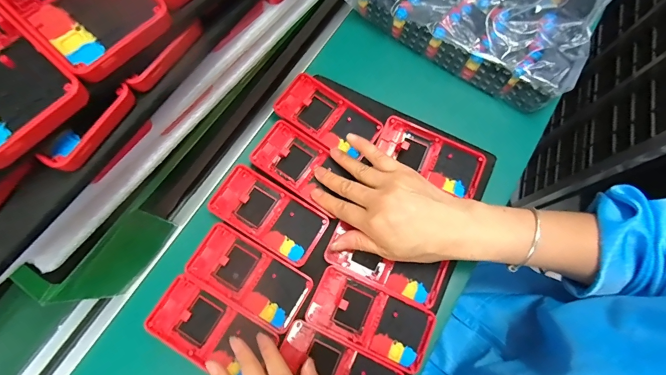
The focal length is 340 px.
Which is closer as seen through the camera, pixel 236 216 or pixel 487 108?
pixel 236 216

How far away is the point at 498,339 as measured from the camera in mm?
361

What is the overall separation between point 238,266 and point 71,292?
143 millimetres

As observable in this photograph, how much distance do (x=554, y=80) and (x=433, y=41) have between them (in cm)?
14.6

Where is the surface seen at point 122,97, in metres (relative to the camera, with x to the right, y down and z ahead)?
(-0.126, -0.054, 0.202)

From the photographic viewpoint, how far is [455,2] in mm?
432

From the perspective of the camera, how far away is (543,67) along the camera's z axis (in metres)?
0.396

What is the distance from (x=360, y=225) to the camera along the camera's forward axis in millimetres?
333

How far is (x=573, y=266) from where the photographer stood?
326 mm

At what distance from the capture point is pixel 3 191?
7.20 inches

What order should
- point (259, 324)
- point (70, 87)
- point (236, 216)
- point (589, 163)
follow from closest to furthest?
point (70, 87) < point (259, 324) < point (236, 216) < point (589, 163)

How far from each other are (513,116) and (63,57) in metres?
0.454

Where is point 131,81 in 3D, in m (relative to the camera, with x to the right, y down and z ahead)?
(-0.120, -0.063, 0.202)

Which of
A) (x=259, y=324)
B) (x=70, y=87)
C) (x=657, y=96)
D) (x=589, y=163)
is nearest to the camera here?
(x=70, y=87)

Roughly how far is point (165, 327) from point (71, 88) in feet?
0.830

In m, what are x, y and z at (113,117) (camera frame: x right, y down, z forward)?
(-0.131, -0.042, 0.203)

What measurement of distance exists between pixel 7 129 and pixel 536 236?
0.389 metres

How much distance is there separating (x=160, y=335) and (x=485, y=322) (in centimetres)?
34.3

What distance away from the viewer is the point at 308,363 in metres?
0.296

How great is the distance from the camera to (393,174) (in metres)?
0.334

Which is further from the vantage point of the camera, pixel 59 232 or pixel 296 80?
pixel 296 80

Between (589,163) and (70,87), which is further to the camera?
(589,163)

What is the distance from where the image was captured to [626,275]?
31.5 centimetres
